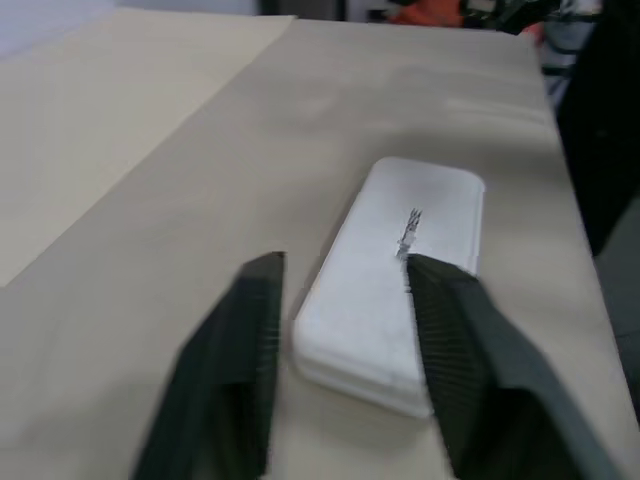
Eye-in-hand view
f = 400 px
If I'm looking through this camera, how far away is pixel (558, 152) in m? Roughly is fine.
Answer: About 0.36 metres
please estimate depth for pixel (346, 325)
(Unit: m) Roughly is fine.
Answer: About 0.19 metres
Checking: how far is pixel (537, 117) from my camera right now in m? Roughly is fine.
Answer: About 0.40 metres
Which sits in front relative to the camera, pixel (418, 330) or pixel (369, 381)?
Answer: Pixel (418, 330)
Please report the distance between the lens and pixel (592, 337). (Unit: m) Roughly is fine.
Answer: About 0.22 metres
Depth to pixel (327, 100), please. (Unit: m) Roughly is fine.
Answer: About 0.44 metres
